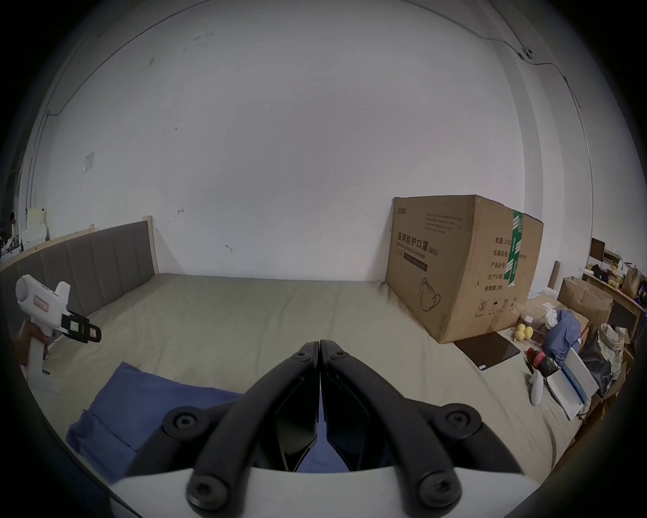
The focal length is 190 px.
Q1. Please compare the spot at (422, 389) and the spot at (257, 162) and say which is nearer to the camera. Answer in a sentence.
A1. The spot at (422, 389) is closest.

Q2. What depth would a depth sensor at the camera report for the spot at (359, 353)? Tell me briefly.
A2. Estimated at 0.504 metres.

Q3. distance the spot at (387, 311) and the spot at (257, 162)
Tell me briefly.
A3. roughly 0.947 metres

Q4. is the spot at (347, 124) behind the spot at (467, 263) depth-wise
Answer yes or no.
A4. Yes.

